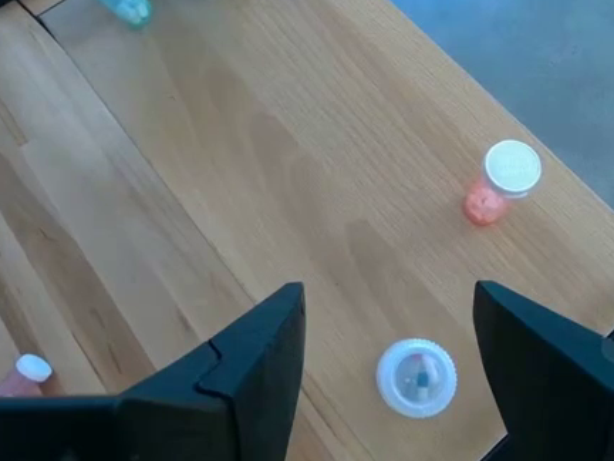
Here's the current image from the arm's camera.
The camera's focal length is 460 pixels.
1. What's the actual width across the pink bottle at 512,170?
About 22 millimeters
